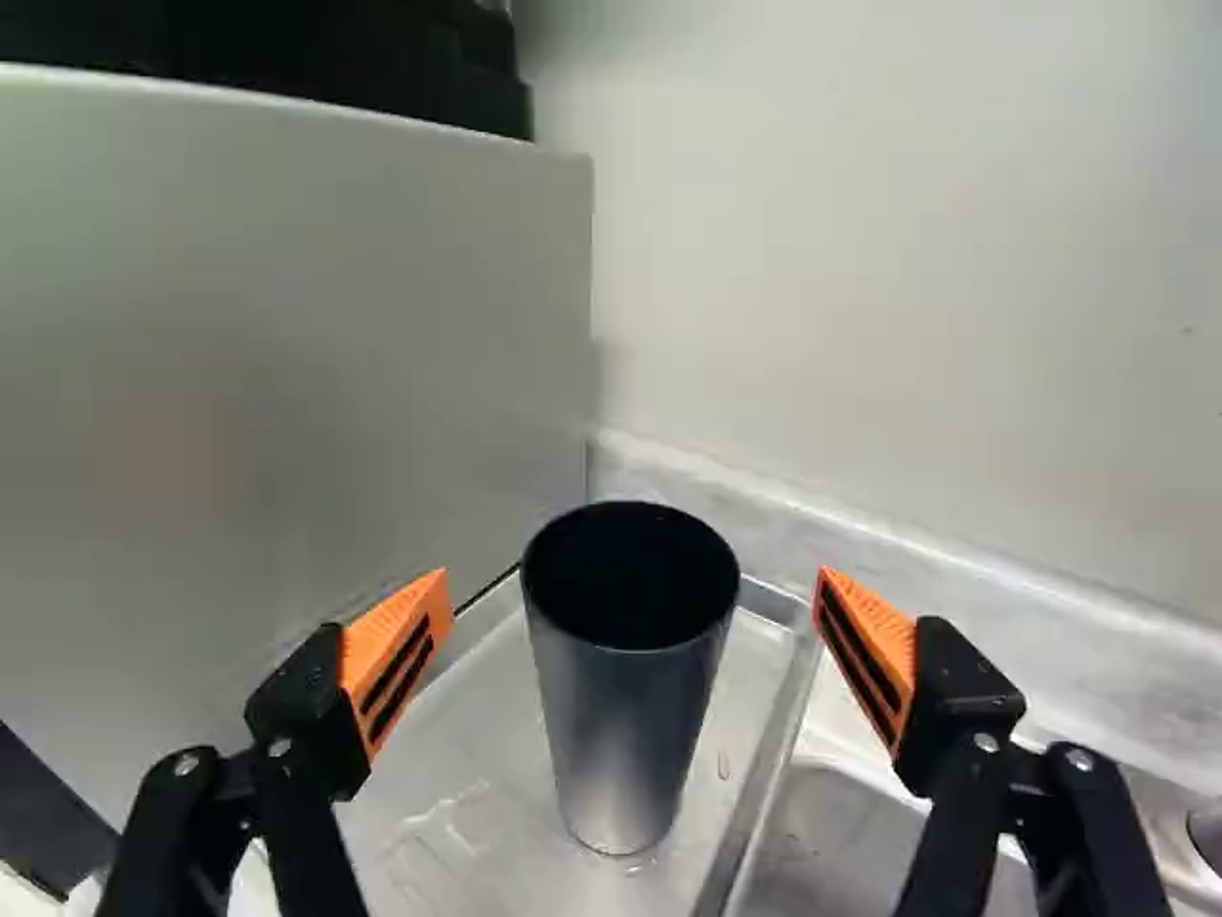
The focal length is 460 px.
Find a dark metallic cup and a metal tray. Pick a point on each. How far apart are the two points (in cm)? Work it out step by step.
Dark metallic cup: at (631, 583), depth ≈ 23.0 cm
Metal tray: at (455, 831), depth ≈ 23.9 cm
Gap across the image ≈ 16.3 cm
Depth gap = 23.9 - 23.0 = 0.9 cm
Straight-line distance = √(gap across the image² + depth gap²) = √(16.3² + 0.9²) = 16.3 cm
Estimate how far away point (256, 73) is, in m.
0.172
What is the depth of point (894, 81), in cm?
26.3
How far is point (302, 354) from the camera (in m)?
0.192
